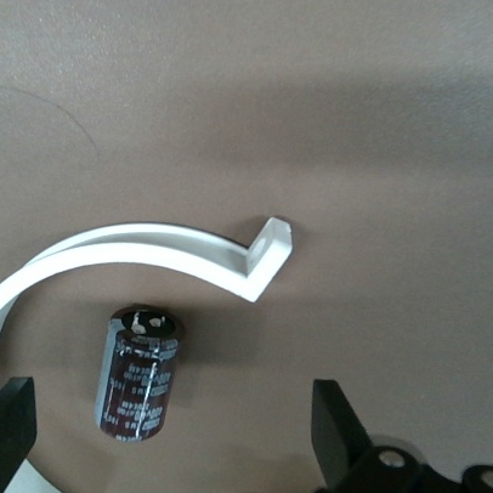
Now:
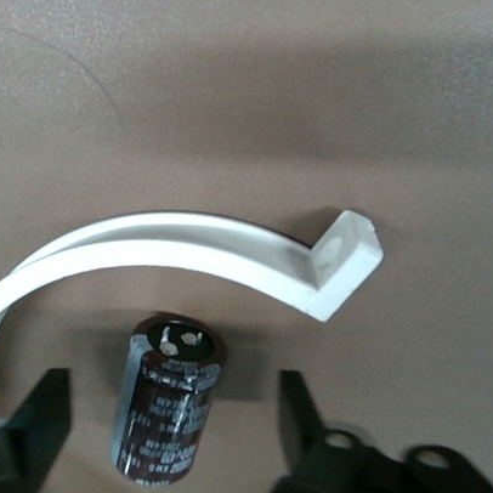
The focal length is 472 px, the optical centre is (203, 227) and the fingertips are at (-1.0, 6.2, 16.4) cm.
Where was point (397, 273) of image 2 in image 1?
[307, 263]
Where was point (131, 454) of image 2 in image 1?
[111, 414]
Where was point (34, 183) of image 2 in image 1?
[32, 204]
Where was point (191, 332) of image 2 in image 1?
[156, 317]
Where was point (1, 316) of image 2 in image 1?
[7, 309]
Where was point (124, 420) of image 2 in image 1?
[105, 387]
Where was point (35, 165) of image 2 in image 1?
[33, 190]
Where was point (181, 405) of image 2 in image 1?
[149, 372]
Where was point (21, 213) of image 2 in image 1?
[22, 227]
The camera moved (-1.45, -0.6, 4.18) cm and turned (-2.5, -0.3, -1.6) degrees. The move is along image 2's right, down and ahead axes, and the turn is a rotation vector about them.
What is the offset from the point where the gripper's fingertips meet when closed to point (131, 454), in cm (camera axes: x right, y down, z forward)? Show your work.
Match in image 1: (111, 414)
Lens distortion: small
Without the rotation = (111, 414) rotated by (2.5, 0.3, 1.6) degrees = (110, 388)
Disparity in y = 388 − 454 = -66 px
Pixels from centre = 388 − 227 = 161 px
Depth = (focal length × move down − pixels from centre × move ahead) ÷ disparity = (472 × (-0.6) − 161 × 4.18) ÷ (-66) = (-283.2 − 672.98) ÷ (-66) = -956.18 ÷ (-66) = 14.5 cm
Right of the camera = (x − centre x) × depth ÷ focal length = (131 − 203) × 14.5 ÷ 472 = -2.2 cm
Down from the camera = (y − centre y) × depth ÷ focal length = (454 − 227) × 14.5 ÷ 472 = 7.0 cm
From the fingertips = (right, down, depth) − fingertips = (-2.2, 7.0, 14.5) − (-1.0, 6.2, 16.4) = (-1.2, 0.8, -1.9) cm
Between the fingers? yes
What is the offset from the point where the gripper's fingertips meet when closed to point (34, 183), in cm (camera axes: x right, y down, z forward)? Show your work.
Match in image 1: (32, 204)
Lens distortion: small
Without the rotation = (32, 204) rotated by (2.5, 0.3, 1.6) degrees = (35, 179)
Disparity in y = 179 − 183 = -4 px, too small to triangulate
Depth ≈ 14.8 cm
Right of the camera = (x − centre x) × depth ÷ focal length = (34 − 203) × 14.8 ÷ 472 = -5.3 cm
Down from the camera = (y − centre y) × depth ÷ focal length = (183 − 227) × 14.8 ÷ 472 = -1.4 cm
From the fingertips = (right, down, depth) − fingertips = (-5.3, -1.4, 14.8) − (-1.0, 6.2, 16.4) = (-4.3, -7.6, -1.6) cm
Between the fingers? no
